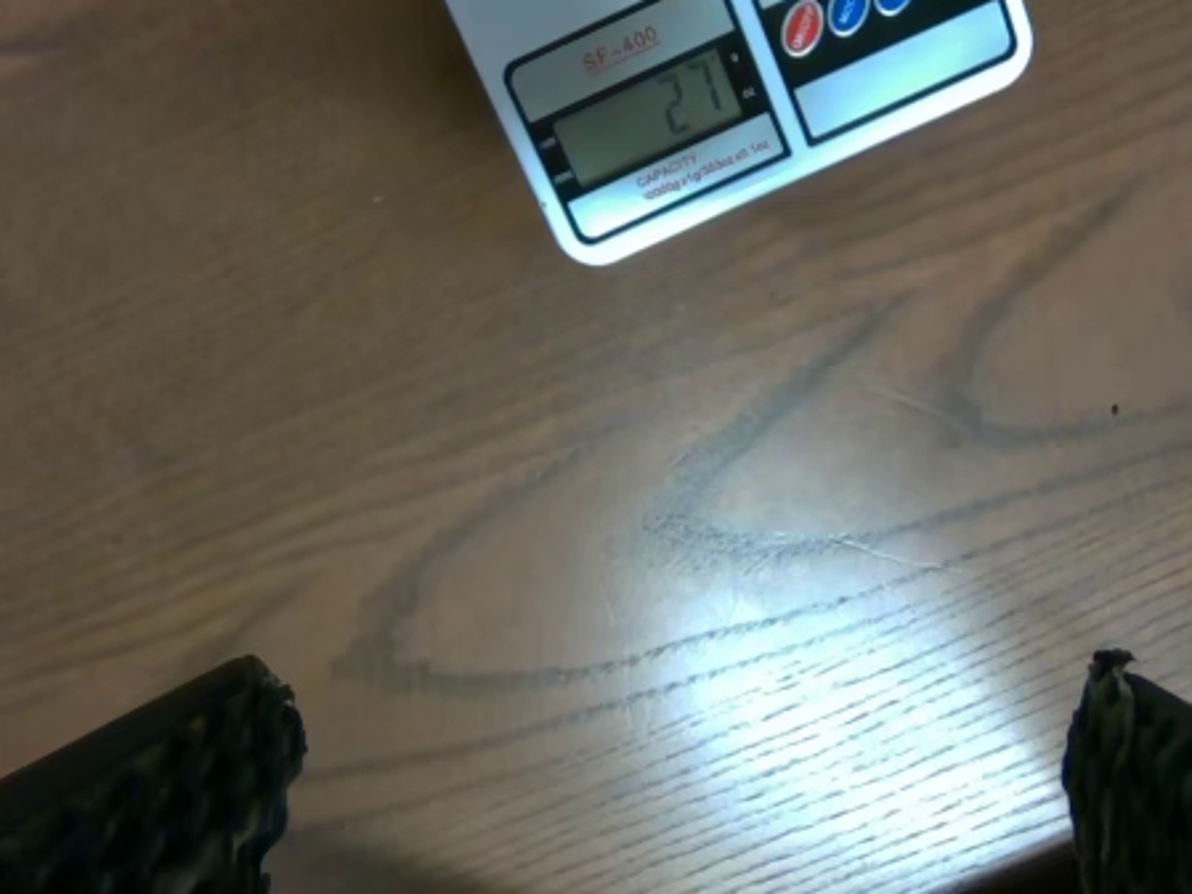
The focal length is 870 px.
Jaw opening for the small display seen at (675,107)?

about 1.9 cm

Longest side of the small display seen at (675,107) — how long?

about 5.1 cm

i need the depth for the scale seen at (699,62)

about 24.4 cm

